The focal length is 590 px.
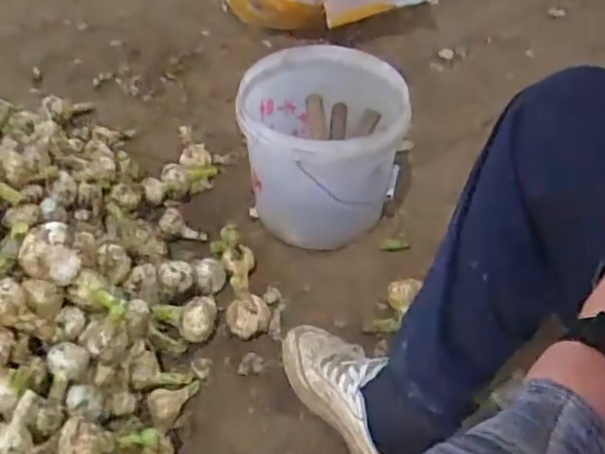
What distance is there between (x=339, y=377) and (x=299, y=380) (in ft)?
0.22

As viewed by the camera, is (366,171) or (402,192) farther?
(402,192)

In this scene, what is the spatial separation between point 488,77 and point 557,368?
0.92 m

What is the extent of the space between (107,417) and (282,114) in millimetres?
516

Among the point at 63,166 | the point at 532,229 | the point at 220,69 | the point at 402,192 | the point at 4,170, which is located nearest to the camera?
the point at 532,229

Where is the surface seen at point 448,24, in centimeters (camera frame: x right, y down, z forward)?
(31.3, -43.7, 124.6)

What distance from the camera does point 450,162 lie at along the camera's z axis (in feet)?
3.48

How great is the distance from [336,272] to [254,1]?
2.008 feet

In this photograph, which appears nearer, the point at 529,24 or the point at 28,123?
the point at 28,123

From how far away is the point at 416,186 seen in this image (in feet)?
3.43

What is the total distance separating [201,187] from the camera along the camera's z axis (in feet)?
3.26

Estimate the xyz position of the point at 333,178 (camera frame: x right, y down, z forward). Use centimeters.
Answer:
(4.1, -6.6, 78.8)

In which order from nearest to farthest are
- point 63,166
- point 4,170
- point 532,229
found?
point 532,229, point 4,170, point 63,166

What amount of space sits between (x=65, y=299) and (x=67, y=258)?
2.10 inches

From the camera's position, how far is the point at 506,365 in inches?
23.81

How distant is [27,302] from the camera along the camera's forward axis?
699mm

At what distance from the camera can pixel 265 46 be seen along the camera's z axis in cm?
126.6

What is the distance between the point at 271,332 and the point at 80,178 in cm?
38.7

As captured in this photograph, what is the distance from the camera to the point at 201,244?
37.25 inches

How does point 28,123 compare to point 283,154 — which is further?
point 28,123

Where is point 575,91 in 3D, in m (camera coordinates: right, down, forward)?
(0.250, -0.125, 0.544)

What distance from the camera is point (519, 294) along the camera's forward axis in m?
0.60

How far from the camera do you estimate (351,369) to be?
68.4 cm
